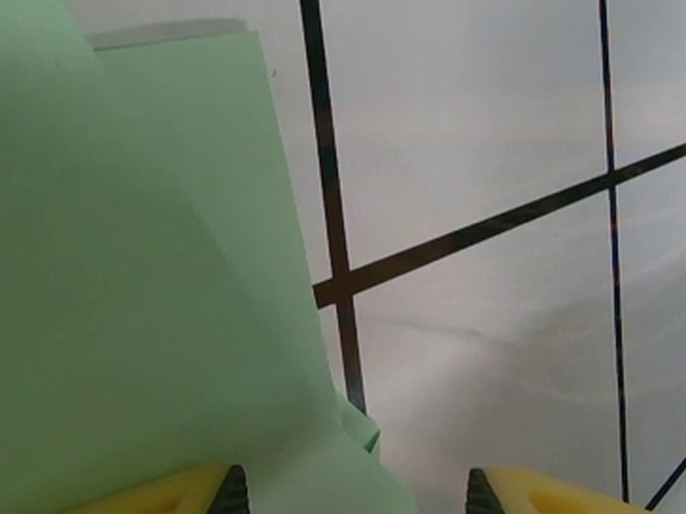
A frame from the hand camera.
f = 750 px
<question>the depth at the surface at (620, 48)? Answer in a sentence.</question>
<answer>I'd say 186 millimetres.</answer>
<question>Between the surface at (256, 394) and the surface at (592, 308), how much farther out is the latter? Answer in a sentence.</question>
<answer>I'd say 84 millimetres.</answer>
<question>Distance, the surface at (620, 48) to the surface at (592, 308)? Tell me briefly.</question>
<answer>About 66 millimetres, straight-line.</answer>
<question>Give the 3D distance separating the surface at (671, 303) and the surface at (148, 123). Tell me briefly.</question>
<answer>Just about 187 millimetres.</answer>
